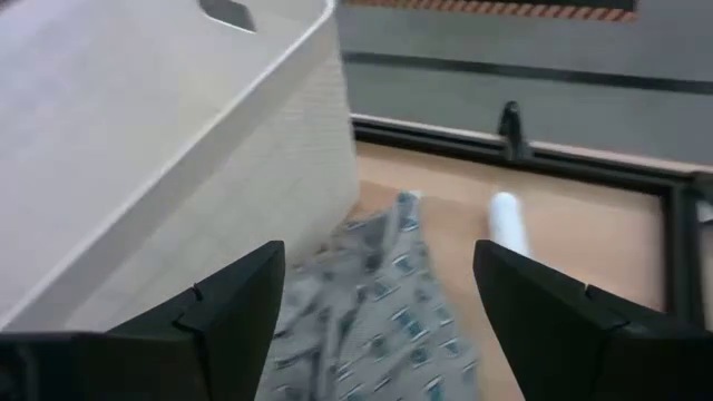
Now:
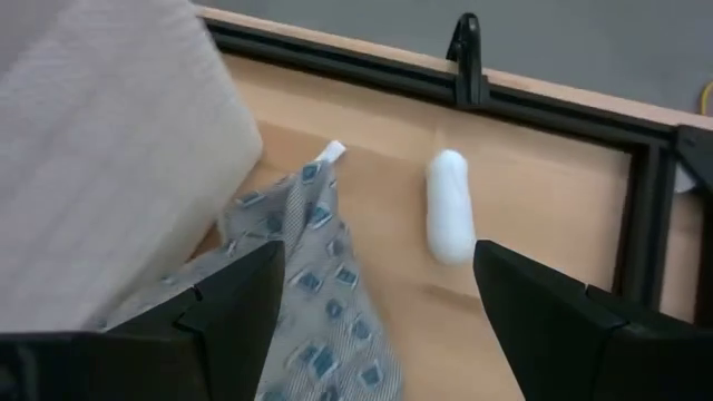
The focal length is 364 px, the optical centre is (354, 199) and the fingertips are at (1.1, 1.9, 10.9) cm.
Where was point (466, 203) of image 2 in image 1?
[520, 231]
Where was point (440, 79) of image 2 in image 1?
[493, 145]
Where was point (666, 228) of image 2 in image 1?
[698, 252]
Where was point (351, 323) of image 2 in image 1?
[435, 307]
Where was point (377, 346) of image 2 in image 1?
[455, 328]
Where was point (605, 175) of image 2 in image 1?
[639, 212]
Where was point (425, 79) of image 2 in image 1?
[481, 146]
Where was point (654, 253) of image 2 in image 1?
[691, 270]
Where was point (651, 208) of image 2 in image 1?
[682, 235]
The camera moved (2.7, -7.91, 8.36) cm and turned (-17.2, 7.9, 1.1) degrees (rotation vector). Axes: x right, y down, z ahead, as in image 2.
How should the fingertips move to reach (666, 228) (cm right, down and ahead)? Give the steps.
Match in image 1: (698, 252)
Lens distortion: small
Without the rotation = (698, 252) rotated by (17.2, -7.9, -1.1) degrees = (615, 136)
Parallax in y = 136 - 228 = -92 px
Pixels from centre = 136 - 199 = -63 px
Depth = (focal length * move down - pixels from centre * move ahead) / parallax = (364 * (-7.91) - (-63) * 8.36) / (-92) = (-2879.24 - (-526.68)) / (-92) = -2352.56 / (-92) = 25.6 cm
Right of the camera ≈ 22.3 cm
Down from the camera ≈ 2.1 cm
From the fingertips = (right, down, depth) - fingertips = (22.3, 2.1, 25.6) - (1.1, 1.9, 10.9) = (21.2, 0.2, 14.7) cm
Between the fingers? no
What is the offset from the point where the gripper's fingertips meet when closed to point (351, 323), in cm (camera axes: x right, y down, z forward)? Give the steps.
Match in image 1: (435, 307)
Lens distortion: small
Without the rotation = (435, 307) rotated by (17.2, -7.9, -1.1) degrees = (382, 193)
Parallax in y = 193 - 323 = -130 px
Pixels from centre = 193 - 199 = -6 px
Depth = (focal length * move down - pixels from centre * move ahead) / parallax = (364 * (-7.91) - (-6) * 8.36) / (-130) = (-2879.24 - (-50.16)) / (-130) = -2829.08 / (-130) = 21.8 cm
Right of the camera = (x - centre x) * depth / focal length = (351 - 354) * 21.8 / 364 = -0.2 cm
Down from the camera = (y - centre y) * depth / focal length = (323 - 199) * 21.8 / 364 = 7.4 cm
From the fingertips = (right, down, depth) - fingertips = (-0.2, 7.4, 21.8) - (1.1, 1.9, 10.9) = (-1.3, 5.5, 10.9) cm
Between the fingers? no
